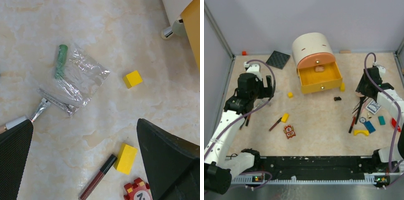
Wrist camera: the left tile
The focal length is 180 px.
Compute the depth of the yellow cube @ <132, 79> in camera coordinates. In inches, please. 13.5
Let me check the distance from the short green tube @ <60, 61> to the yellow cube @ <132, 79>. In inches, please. 5.6
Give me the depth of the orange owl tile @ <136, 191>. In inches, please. 12.8
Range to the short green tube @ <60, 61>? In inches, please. 13.9
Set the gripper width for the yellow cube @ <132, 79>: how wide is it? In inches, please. 1.3
